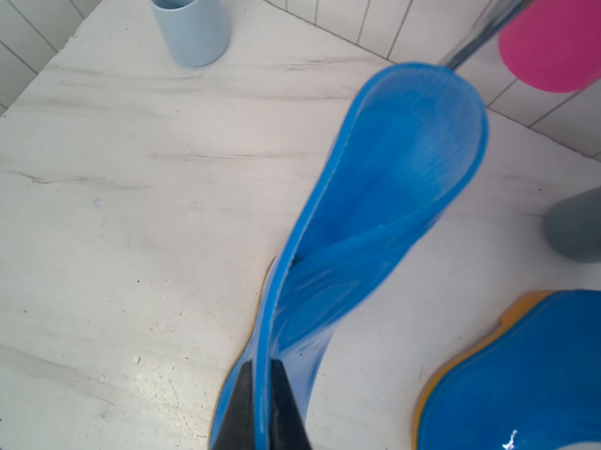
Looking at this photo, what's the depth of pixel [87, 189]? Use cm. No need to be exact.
36cm
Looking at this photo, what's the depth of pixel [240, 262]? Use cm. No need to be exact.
34cm
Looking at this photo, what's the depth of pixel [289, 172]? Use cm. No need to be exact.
37cm
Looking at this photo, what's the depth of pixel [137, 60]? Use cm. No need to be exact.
42cm
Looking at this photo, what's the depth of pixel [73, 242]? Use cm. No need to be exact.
34cm
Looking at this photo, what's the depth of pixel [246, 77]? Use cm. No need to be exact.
41cm
